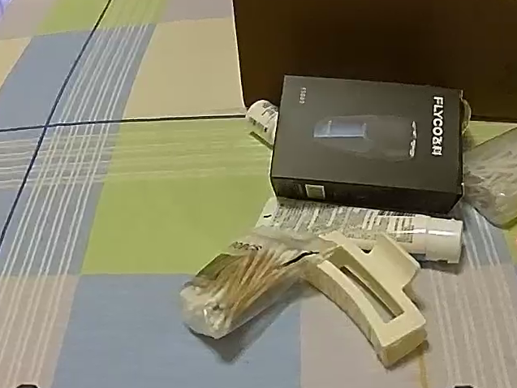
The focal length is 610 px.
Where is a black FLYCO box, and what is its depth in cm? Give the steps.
Pixel: (370, 144)
Opposite edges: (275, 136), (460, 152)
Size in the image = sqrt((460 - 275)^2 + (152 - 136)^2) = 186 px
Physical size ≈ 12.7 cm
Depth = focal length * physical size / size in the image = 610 * 12.7 / 186 = 41.7 cm
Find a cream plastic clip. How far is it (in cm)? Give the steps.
Pixel: (365, 283)
Opposite edges: (347, 312), (409, 255)
Size in the image = sqrt((409 - 347)^2 + (312 - 255)^2) = 84 px
Physical size ≈ 5.0 cm
Depth = focal length * physical size / size in the image = 610 * 5.0 / 84 = 36.3 cm
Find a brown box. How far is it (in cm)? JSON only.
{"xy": [492, 1], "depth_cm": 40.1}
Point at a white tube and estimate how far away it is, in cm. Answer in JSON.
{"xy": [424, 235], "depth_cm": 37.4}
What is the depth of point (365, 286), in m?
0.36
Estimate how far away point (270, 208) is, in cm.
43.4
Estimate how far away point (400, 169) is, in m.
0.39
